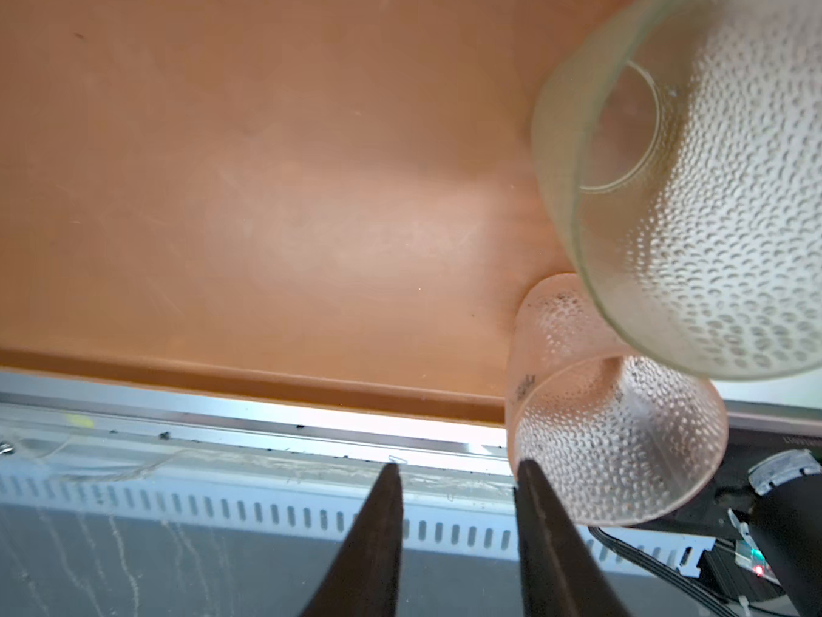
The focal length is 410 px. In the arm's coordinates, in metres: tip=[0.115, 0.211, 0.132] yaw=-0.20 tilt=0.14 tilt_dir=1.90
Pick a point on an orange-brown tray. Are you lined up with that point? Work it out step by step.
Orange-brown tray: at (215, 190)
Spot straight below the gripper: (466, 274)
Gap right in the image ≈ -0.119 m
Gap up in the image ≈ 0.039 m
Image right, in the arm's axes = (cos(yaw), sin(yaw)) = (cos(-0.20), sin(-0.20)) = (0.980, -0.199)
Image up, in the arm's axes = (-sin(yaw), cos(yaw)) = (0.199, 0.980)
Move = gap right × image right + gap up × image up = -0.119 × (0.980, -0.199) + 0.039 × (0.199, 0.980) = (-0.109, 0.062) m
Goal = tip + move = (0.115, 0.211) + (-0.109, 0.062) = (0.006, 0.273) m
Length of the move = √((-0.109)² + 0.062²) = 0.125 m
Lined up (within 0.02 m)? 0.125 ≥ 0.02, so no
